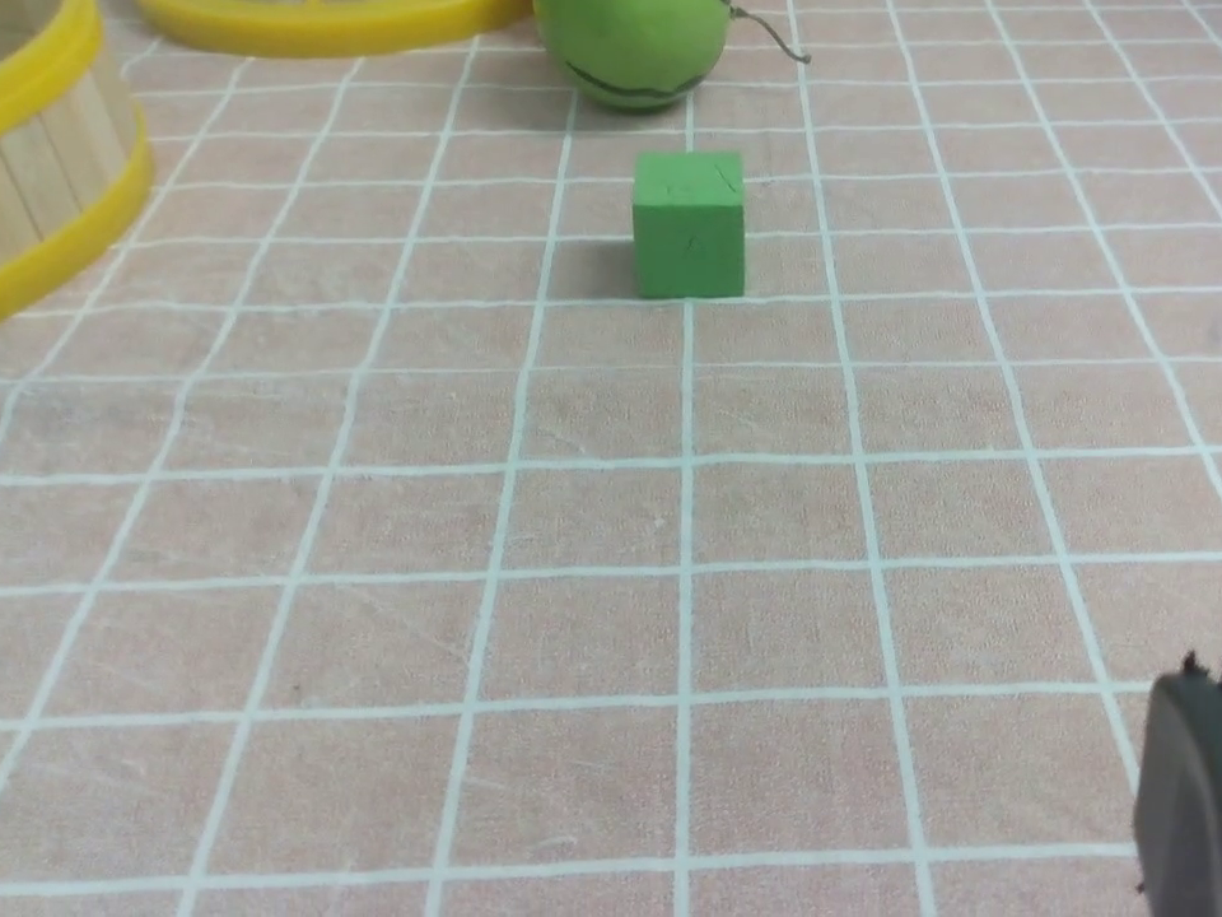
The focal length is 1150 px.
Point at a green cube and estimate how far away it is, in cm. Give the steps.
Position in the image: (688, 223)
Endpoints: (688, 152), (688, 298)
Size in the image = 298 − 152 = 146 px
Real size ≈ 4.8 cm
Depth = focal length × real size ÷ size in the image = 1150 × 4.8 ÷ 146 = 37.8 cm
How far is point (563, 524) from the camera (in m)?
0.31
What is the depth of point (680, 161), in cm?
38.3
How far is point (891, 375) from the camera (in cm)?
35.9
